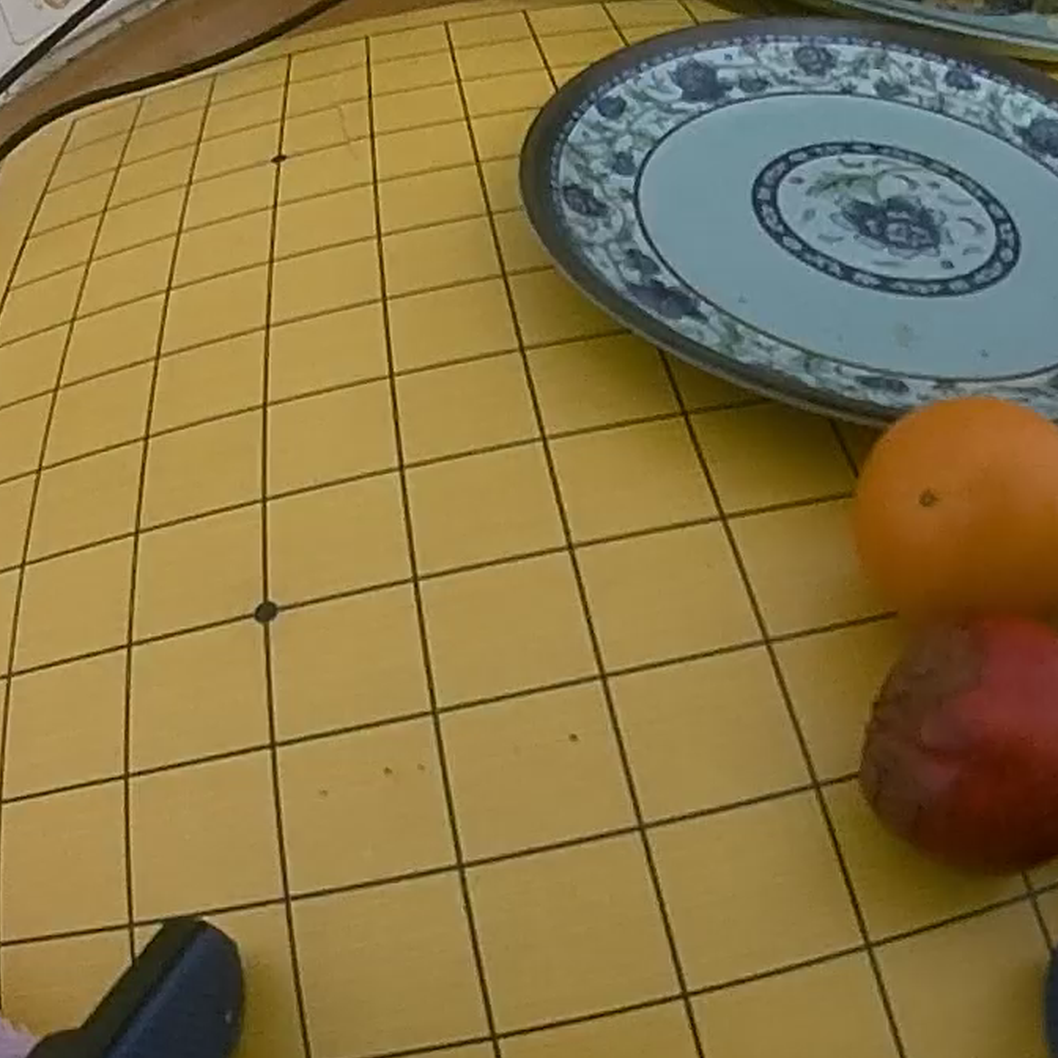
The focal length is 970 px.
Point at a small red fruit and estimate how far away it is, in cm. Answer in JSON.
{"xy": [983, 736], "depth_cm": 9.8}
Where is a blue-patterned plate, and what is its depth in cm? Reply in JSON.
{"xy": [860, 224], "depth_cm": 17.7}
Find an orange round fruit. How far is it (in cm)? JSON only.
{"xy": [975, 501], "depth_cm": 11.2}
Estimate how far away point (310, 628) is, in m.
0.137
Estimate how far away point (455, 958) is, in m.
0.114
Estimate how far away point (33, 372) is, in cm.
16.8
